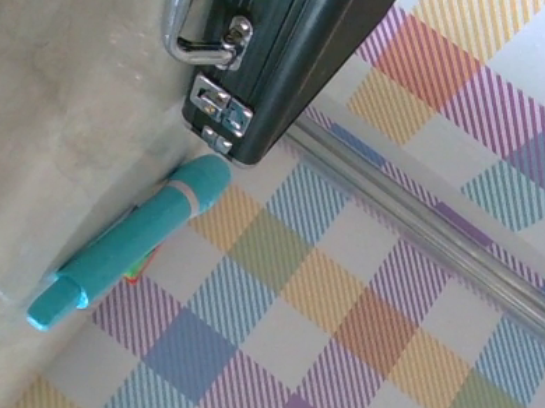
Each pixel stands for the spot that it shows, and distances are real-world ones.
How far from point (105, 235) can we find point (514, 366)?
61.3 centimetres

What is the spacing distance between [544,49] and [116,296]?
519 mm

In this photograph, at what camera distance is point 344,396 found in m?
0.698

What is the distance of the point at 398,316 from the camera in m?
0.753

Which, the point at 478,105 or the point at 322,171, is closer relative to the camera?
the point at 478,105

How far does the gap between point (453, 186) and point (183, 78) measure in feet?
1.561

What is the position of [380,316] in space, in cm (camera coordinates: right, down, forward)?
(14.4, 15.2, 74.7)

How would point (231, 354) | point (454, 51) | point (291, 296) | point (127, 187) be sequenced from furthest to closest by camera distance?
point (291, 296) > point (231, 354) > point (454, 51) > point (127, 187)

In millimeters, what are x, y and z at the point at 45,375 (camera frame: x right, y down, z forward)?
(-270, 204, 612)

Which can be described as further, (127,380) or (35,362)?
(127,380)

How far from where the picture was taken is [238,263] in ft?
2.376

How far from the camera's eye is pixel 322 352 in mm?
711

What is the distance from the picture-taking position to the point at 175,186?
1.525 ft

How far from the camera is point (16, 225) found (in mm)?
260

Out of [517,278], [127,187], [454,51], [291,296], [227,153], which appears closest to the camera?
[227,153]

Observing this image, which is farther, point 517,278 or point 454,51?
point 517,278

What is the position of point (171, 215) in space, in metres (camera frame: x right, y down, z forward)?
(-0.084, 0.010, 0.449)

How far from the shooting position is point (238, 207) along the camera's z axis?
751 millimetres

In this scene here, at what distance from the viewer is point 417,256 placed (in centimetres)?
78.9

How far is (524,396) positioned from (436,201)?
285mm

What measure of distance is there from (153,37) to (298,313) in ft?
1.694

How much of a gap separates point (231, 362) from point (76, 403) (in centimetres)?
19.6

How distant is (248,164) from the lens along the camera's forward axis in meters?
0.368
